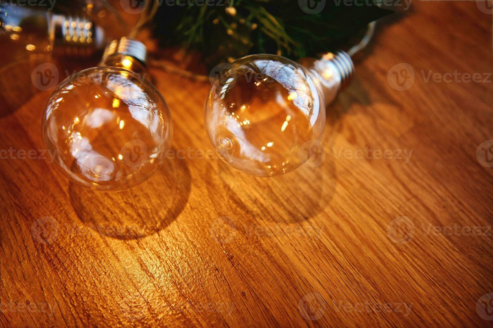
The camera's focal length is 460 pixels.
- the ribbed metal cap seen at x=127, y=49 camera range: 29.3 cm
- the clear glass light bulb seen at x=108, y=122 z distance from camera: 26.9 cm
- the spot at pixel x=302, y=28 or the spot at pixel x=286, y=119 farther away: the spot at pixel x=302, y=28
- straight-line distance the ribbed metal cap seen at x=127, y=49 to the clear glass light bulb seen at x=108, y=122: 5.4 cm
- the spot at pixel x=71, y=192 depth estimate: 28.2 cm
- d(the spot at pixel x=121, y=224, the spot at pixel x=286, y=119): 11.6 cm
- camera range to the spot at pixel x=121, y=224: 27.4 cm
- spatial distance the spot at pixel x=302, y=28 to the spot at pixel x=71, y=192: 18.5 cm
